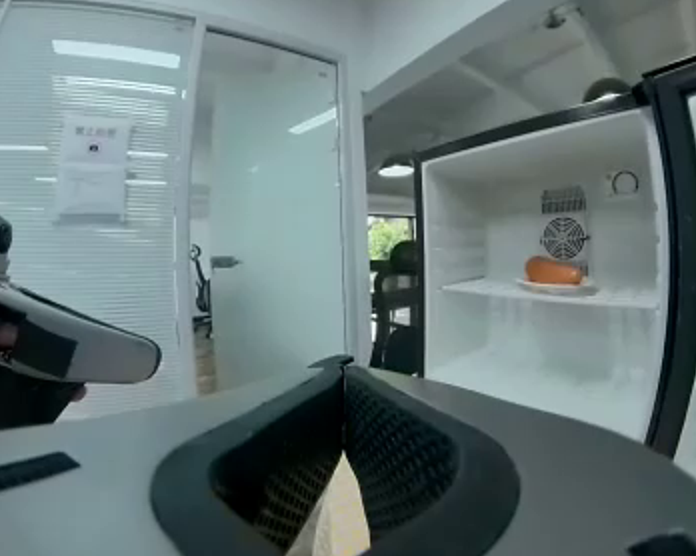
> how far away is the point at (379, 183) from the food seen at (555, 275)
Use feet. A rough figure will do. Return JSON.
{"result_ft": 12}
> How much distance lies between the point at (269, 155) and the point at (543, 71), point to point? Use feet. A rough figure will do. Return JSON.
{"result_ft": 12}
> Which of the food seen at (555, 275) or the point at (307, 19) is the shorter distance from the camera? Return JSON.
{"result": "food seen at (555, 275)"}
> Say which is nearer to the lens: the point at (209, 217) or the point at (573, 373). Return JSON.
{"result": "point at (573, 373)"}
